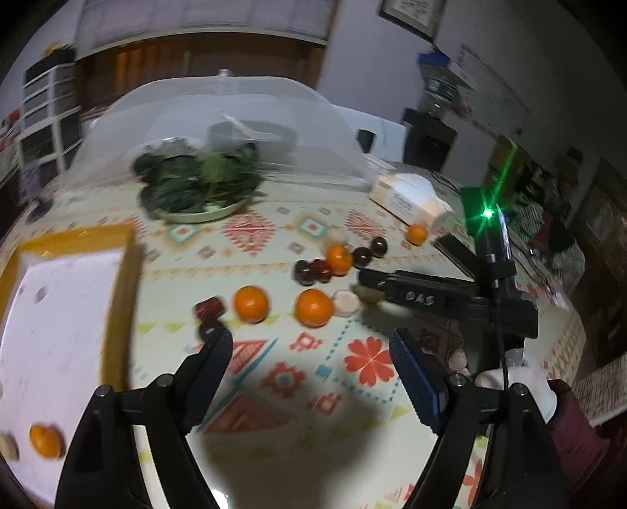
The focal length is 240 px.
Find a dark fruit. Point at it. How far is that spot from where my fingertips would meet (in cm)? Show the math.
Where the fingertips would meet: at (311, 328), depth ≈ 13.1 cm
Dark fruit: at (305, 276), depth ≈ 25.3 cm
Forward = object depth - fingertip depth = 25.3 - 13.1 = 12.2 cm
Right of the fingertips ≈ -0.6 cm
Down from the fingertips ≈ -2.3 cm
Straight-line distance = sqrt(forward^2 + right^2 + down^2) = sqrt(12.2^2 + (-0.6)^2 + (-2.3)^2) = 12.4 cm
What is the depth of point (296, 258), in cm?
29.4
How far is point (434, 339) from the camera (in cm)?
24.5
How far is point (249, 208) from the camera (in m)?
0.352
